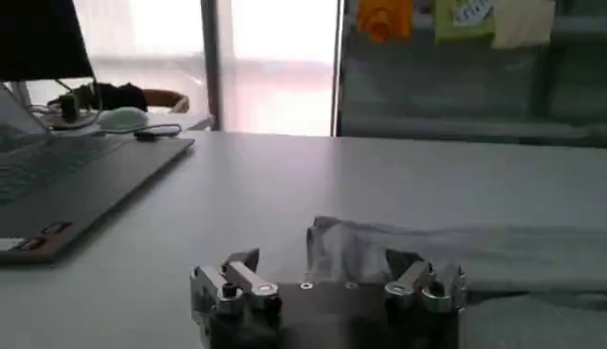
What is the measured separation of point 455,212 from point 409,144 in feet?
0.961

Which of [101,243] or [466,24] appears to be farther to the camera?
[466,24]

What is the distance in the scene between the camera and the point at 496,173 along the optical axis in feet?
1.553

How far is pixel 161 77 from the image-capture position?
1.821m

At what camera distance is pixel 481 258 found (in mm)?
267

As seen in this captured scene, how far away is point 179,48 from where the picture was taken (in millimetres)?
1756

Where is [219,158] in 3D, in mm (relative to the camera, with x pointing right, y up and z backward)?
(-137, 31, -505)

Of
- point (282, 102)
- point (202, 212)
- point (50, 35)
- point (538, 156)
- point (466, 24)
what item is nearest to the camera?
point (202, 212)

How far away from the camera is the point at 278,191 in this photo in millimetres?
392

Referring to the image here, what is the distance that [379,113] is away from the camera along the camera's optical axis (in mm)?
1248

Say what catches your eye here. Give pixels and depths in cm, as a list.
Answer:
- table (285, 180): 42.4 cm

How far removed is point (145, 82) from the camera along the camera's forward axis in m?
1.841

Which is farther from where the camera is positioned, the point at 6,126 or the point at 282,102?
the point at 282,102

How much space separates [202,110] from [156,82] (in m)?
0.311

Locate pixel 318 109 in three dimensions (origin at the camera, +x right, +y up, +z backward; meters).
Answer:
(0.076, 0.382, -1.739)

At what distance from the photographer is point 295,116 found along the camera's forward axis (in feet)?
5.830

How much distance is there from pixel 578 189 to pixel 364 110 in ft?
3.127

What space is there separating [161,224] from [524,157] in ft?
1.939
